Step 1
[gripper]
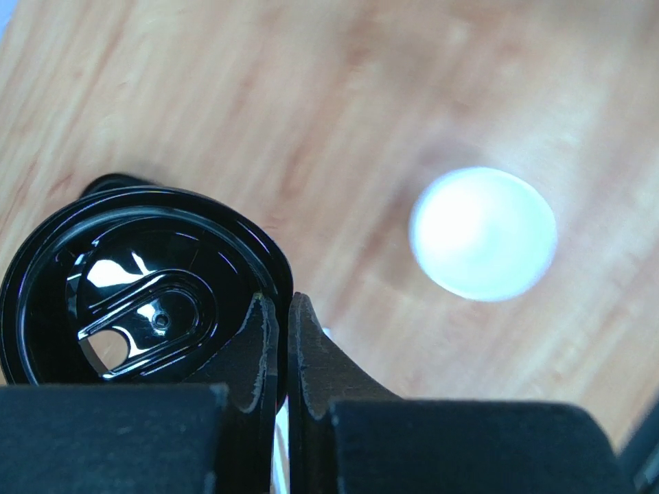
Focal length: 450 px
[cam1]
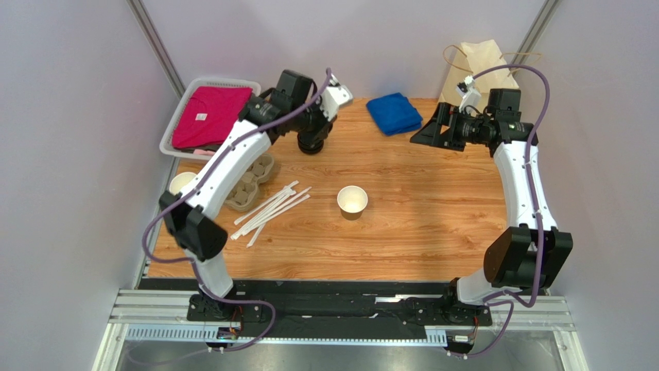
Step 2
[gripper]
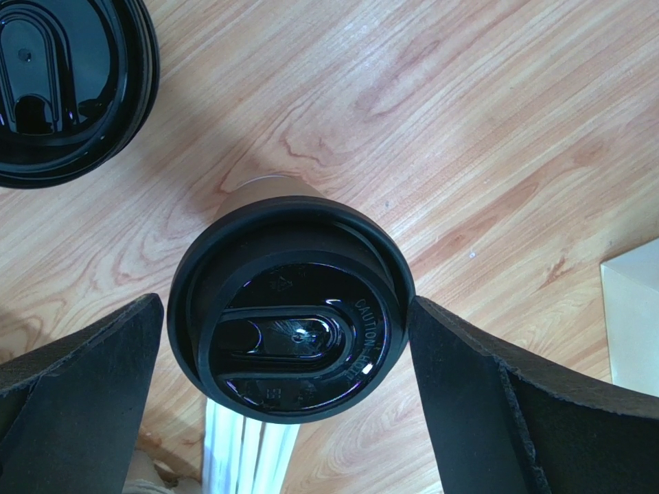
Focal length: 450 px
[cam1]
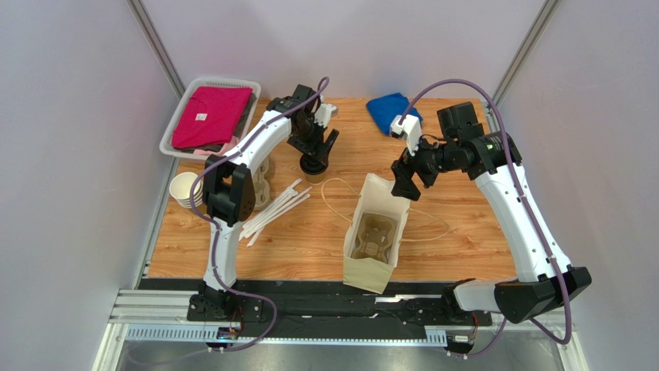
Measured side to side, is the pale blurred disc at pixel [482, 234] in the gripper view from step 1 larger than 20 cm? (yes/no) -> No
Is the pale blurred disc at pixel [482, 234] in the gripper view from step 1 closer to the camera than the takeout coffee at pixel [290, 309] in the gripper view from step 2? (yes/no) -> No
